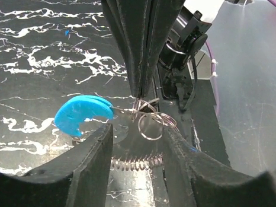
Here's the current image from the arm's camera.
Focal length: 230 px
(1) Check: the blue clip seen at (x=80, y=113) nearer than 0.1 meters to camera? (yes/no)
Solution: no
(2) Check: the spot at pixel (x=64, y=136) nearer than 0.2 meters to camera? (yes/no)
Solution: no
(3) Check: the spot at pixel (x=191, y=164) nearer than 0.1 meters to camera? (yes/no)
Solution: yes
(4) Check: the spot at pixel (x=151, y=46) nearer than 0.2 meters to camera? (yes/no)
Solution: yes
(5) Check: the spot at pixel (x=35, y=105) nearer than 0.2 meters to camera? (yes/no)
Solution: no
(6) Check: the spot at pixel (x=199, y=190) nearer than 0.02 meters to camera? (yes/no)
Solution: no
